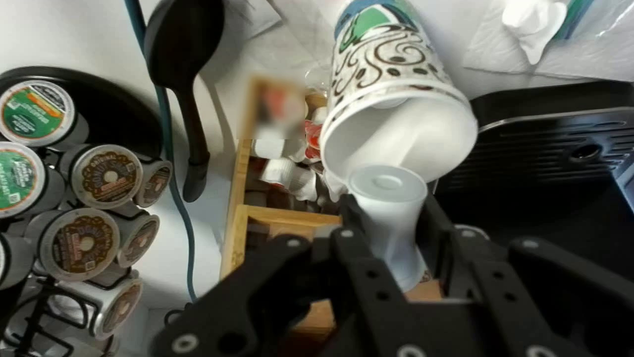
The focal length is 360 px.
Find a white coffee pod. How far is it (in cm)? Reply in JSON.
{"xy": [71, 236], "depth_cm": 24.4}
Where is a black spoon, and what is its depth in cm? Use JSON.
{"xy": [185, 24], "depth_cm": 24.4}
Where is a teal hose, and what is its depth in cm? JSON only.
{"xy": [166, 110], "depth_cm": 32.5}
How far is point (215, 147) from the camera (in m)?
0.394
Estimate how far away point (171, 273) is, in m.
0.719
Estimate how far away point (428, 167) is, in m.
0.236
